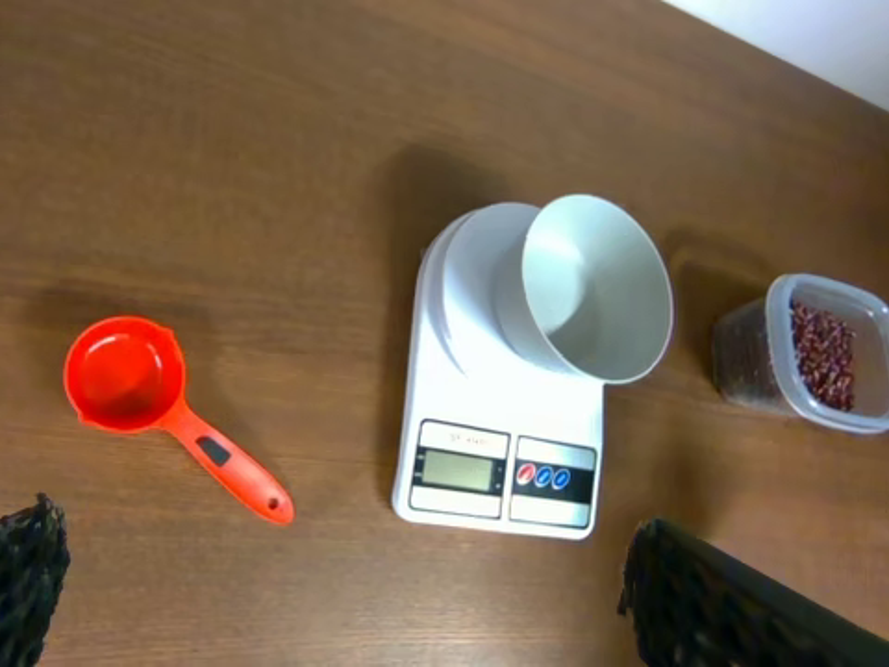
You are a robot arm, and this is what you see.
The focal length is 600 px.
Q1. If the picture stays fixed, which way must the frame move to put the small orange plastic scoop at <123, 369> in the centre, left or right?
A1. Left

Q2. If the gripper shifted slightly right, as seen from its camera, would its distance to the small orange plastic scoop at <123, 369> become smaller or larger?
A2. Larger

